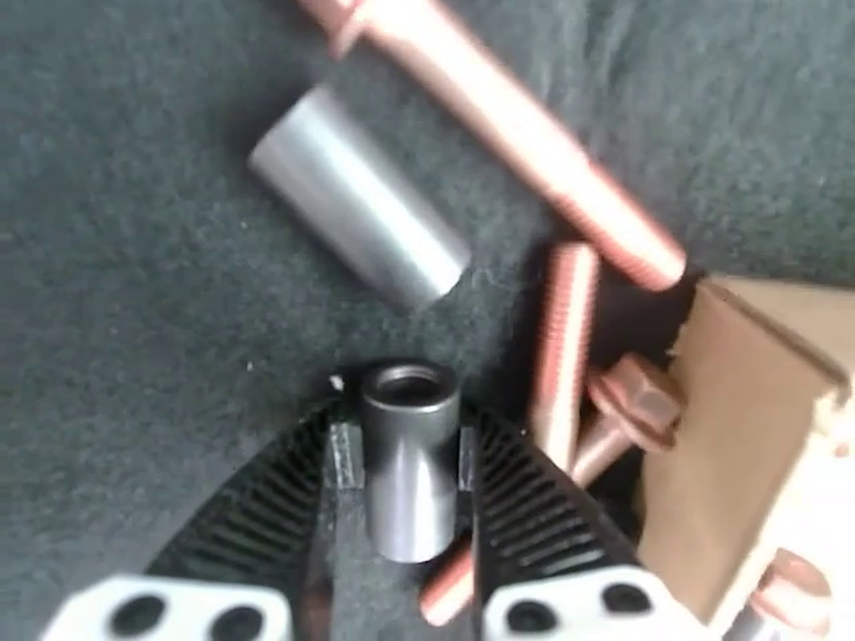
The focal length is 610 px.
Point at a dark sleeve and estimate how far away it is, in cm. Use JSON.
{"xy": [405, 494], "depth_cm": 11.7}
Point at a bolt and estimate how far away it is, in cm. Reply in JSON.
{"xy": [508, 127], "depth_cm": 10.9}
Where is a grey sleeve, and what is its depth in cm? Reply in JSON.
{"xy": [358, 214], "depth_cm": 10.3}
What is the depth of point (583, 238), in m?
0.125
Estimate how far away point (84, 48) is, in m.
0.100
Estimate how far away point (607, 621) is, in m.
0.075
